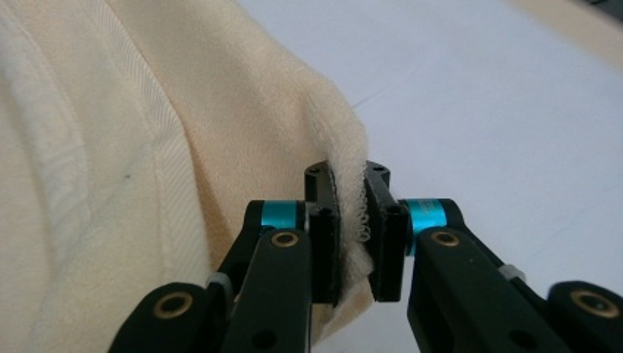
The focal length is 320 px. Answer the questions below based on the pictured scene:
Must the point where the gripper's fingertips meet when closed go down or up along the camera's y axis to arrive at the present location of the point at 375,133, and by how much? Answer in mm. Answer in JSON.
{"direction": "up", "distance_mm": 34}

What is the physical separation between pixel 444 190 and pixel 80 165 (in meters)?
0.21

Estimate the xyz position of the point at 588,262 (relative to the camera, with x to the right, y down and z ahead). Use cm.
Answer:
(14.2, 4.4, 16.2)

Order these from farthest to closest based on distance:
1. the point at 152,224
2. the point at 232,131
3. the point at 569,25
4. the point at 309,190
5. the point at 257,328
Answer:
the point at 569,25 > the point at 232,131 > the point at 152,224 > the point at 309,190 > the point at 257,328

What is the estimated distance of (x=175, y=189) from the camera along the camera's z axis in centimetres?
16.6

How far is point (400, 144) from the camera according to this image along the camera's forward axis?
0.651ft

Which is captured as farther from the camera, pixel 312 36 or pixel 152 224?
pixel 312 36

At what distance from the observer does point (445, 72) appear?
224 mm

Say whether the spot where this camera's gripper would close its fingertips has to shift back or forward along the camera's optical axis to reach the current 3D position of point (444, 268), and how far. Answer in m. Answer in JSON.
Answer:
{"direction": "back", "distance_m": 0.052}

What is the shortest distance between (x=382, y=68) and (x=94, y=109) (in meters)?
0.19

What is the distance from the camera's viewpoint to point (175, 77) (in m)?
0.20

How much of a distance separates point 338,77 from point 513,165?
0.410 feet

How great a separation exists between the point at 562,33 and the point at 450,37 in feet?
0.27

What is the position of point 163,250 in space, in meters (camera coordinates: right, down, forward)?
(-0.066, 0.033, 0.142)

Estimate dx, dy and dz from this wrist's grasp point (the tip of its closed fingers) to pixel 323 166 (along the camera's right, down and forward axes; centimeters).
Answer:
(-0.4, -1.0, 0.3)

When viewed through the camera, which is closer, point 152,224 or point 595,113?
point 152,224

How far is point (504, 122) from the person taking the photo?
20.3 cm

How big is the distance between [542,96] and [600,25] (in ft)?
0.31

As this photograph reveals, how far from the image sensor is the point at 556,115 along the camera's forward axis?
0.20m

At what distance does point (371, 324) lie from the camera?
152 mm

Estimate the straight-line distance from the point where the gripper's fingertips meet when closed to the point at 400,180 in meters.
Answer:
0.09

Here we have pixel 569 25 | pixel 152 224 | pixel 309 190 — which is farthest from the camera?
pixel 569 25

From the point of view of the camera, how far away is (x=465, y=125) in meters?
0.20

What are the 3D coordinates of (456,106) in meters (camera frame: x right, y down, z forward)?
(0.096, -0.046, 0.210)

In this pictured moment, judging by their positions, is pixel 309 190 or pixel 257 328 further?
pixel 309 190

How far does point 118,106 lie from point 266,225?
0.555ft

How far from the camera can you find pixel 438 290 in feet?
0.20
